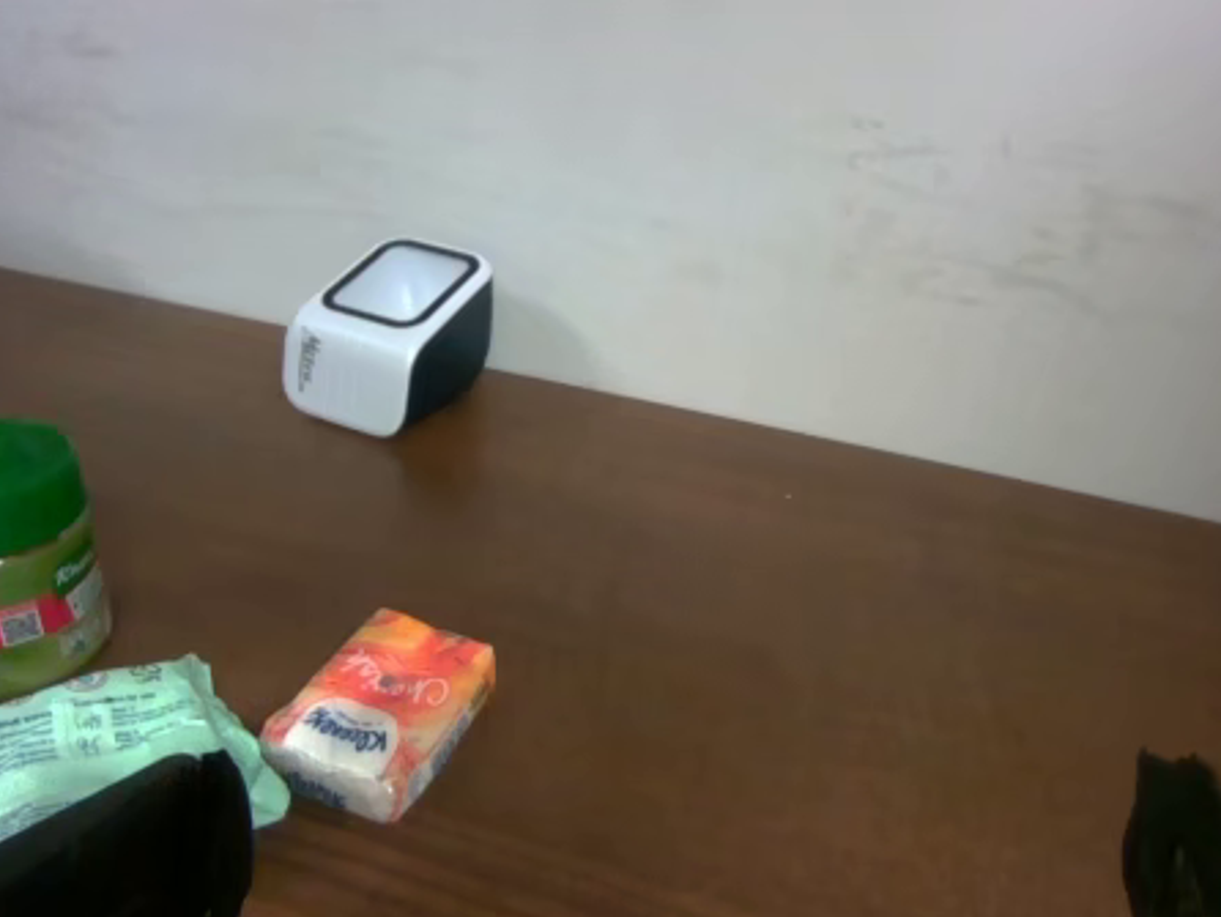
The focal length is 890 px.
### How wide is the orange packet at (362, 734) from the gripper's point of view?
8.0 centimeters.

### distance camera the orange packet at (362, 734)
29.7 centimeters.

